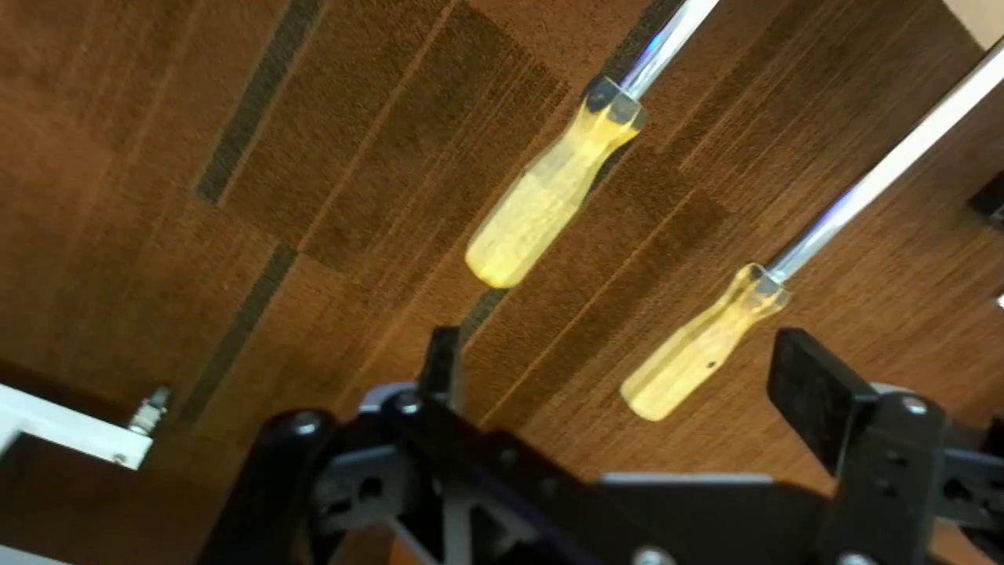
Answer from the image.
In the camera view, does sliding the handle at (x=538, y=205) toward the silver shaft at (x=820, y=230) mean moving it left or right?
Right
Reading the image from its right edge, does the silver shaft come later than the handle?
No
